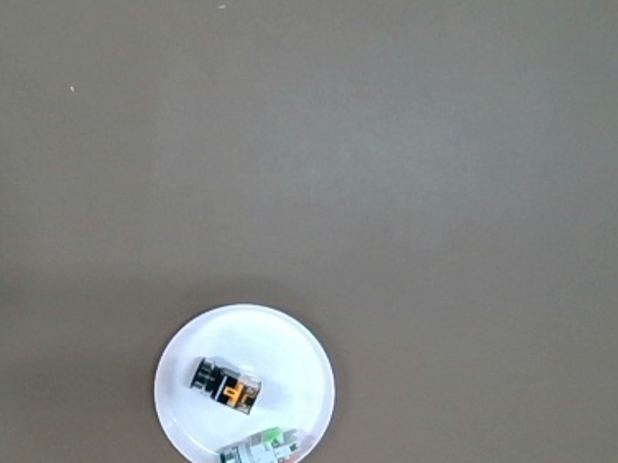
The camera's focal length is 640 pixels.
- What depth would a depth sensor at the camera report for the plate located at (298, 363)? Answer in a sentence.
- Looking through the camera, the plate located at (298, 363) is about 0.649 m away.
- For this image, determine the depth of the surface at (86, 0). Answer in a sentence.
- From the look of it, the surface at (86, 0) is 0.623 m from the camera.
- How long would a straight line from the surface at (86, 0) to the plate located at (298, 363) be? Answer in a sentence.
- The plate located at (298, 363) lies at a distance from the surface at (86, 0) of about 0.416 m.
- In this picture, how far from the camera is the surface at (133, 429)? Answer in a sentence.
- The range from the camera to the surface at (133, 429) is 0.644 m.
